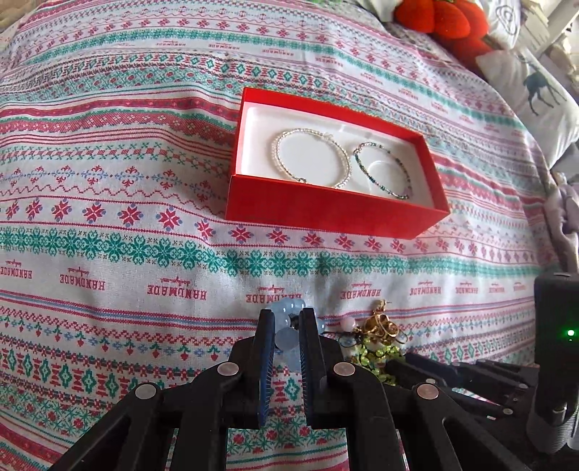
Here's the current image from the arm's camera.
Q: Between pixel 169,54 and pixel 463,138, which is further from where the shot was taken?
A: pixel 463,138
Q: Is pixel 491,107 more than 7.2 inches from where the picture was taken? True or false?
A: true
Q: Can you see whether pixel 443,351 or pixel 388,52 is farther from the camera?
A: pixel 388,52
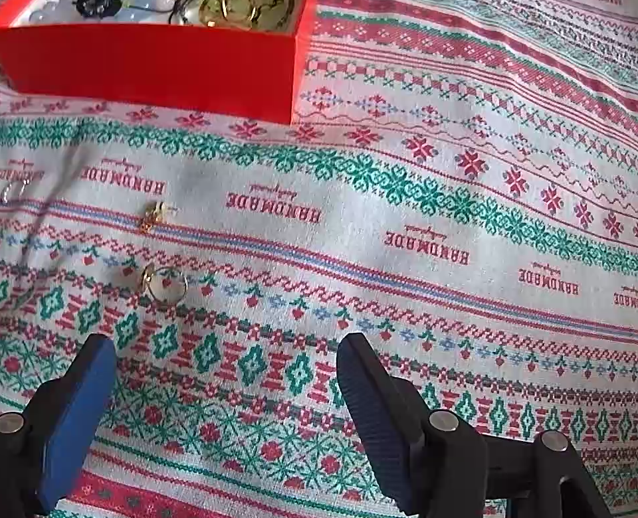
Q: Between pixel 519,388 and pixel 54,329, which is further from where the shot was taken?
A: pixel 519,388
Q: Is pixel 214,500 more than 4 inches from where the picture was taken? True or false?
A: true
